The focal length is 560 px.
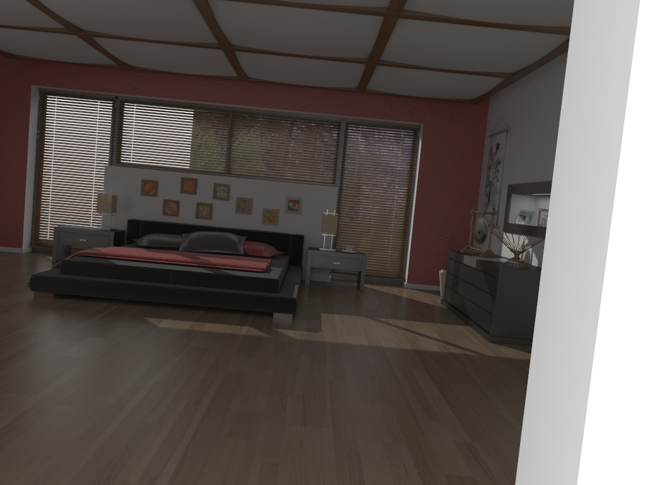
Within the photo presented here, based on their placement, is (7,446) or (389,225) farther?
(389,225)

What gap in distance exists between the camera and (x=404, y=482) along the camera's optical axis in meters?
2.06

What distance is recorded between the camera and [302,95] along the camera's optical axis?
276 inches

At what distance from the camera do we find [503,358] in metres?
4.03

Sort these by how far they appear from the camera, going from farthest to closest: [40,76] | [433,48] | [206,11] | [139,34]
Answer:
1. [40,76]
2. [139,34]
3. [433,48]
4. [206,11]

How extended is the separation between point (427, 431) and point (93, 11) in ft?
13.1

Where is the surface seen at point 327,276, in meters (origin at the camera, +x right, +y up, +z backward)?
(0.05, -0.43, -7.08)

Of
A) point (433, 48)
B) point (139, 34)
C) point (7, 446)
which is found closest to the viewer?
point (7, 446)

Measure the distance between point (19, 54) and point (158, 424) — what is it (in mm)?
5875

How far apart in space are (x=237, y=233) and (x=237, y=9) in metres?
3.15

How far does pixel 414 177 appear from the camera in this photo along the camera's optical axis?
7318 mm

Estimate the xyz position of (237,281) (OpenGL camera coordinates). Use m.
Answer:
(-0.73, -0.33, -4.75)

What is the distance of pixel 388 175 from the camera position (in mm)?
7266

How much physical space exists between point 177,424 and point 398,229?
5.29m

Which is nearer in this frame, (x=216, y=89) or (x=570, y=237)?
(x=570, y=237)

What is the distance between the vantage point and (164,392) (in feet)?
8.97

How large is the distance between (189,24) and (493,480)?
4.07 m

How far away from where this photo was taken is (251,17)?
4.30 meters

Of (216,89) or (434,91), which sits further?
(216,89)

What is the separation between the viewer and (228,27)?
463 centimetres

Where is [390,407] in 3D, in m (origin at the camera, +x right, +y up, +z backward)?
(0.34, -0.83, -2.83)

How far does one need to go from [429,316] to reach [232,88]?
12.4 ft

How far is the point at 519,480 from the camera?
0.95 meters
